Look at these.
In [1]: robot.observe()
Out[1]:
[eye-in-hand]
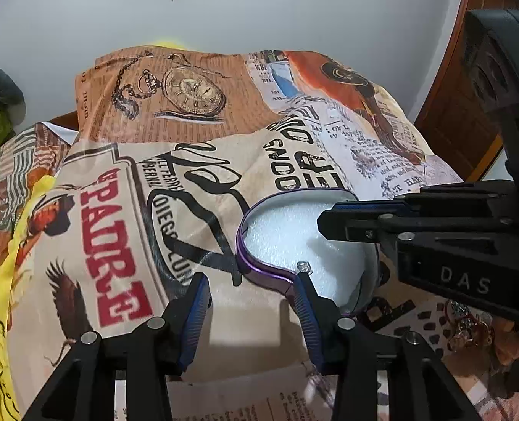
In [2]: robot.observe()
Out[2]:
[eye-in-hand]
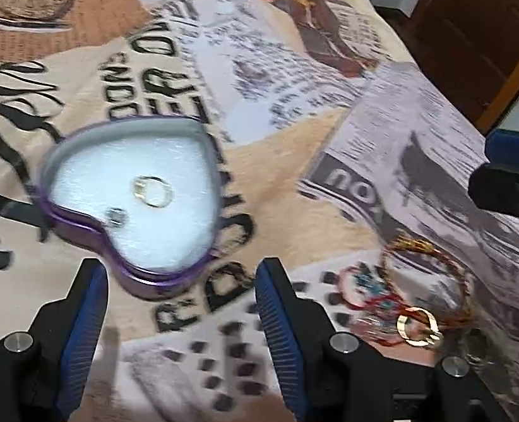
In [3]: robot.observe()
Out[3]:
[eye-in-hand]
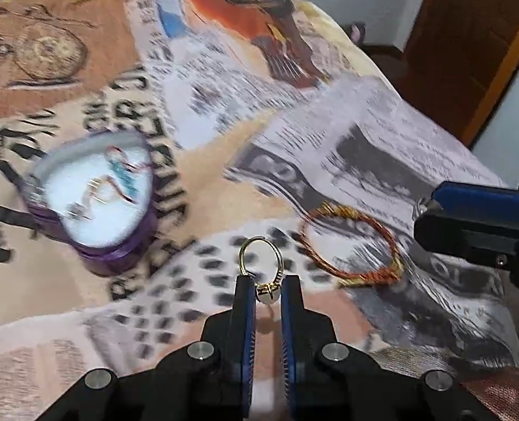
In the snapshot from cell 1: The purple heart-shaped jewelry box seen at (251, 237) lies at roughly 16.1 centimeters from the camera.
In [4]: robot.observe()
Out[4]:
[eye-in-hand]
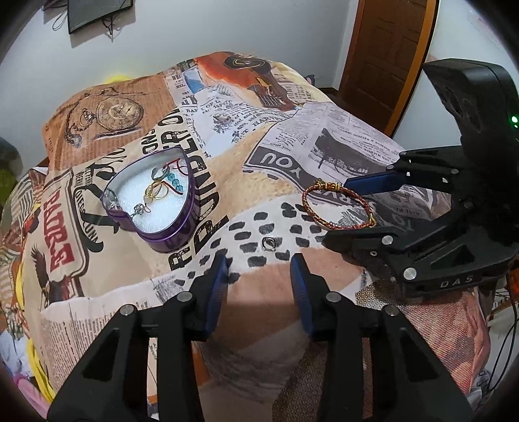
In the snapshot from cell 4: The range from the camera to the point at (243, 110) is 26.8 centimeters.
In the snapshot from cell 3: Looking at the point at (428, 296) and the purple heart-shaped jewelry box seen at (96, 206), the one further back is the purple heart-shaped jewelry box seen at (96, 206).
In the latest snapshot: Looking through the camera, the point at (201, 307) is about 7.4 centimeters away.
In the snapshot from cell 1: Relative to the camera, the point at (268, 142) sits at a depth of 25.0 centimeters.
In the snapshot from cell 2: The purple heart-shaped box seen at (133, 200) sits 19.7 centimeters from the camera.
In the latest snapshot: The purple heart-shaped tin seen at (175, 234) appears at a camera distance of 15.2 centimeters.
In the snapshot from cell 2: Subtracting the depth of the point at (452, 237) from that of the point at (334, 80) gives 7.5 centimeters.
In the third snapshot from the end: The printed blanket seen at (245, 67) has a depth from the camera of 30.5 centimeters.
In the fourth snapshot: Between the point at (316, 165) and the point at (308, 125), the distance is 9.4 centimeters.
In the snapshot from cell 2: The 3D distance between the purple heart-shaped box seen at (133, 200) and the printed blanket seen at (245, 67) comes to 16.6 centimeters.
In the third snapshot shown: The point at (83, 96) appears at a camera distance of 36.8 centimeters.
